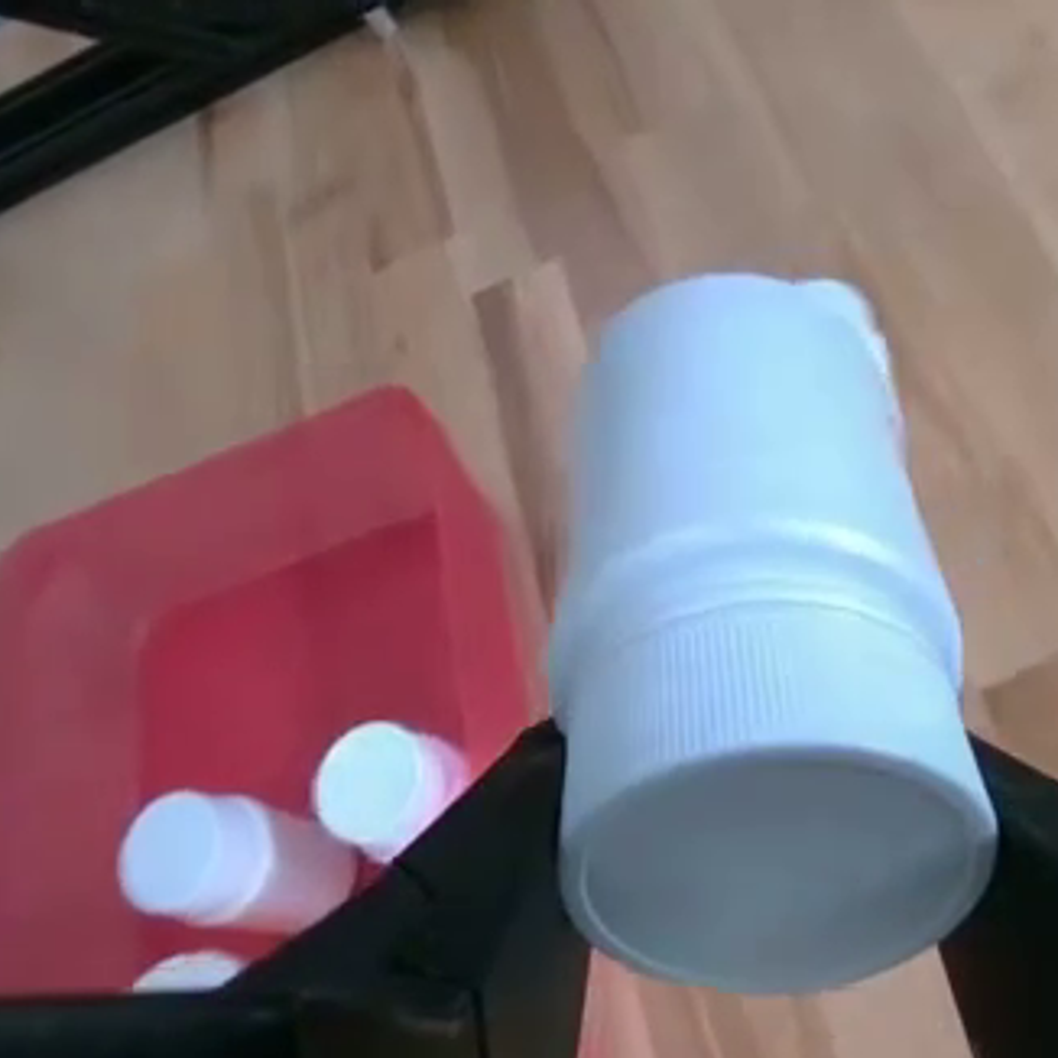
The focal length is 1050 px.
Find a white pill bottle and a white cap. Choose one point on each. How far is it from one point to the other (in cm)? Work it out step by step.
White pill bottle: at (777, 825), depth ≈ 8.1 cm
White cap: at (381, 783), depth ≈ 30.2 cm
Gap in the image plane ≈ 9.9 cm
Depth gap = 30.2 - 8.1 = 22.1 cm
Distance = sqrt(gap in the image plane^2 + depth gap^2) = sqrt(9.9^2 + 22.1^2) = 24.2 cm
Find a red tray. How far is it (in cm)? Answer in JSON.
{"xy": [267, 602], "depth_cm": 43.4}
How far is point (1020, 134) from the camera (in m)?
0.413
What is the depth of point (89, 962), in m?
0.370
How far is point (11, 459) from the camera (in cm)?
52.3
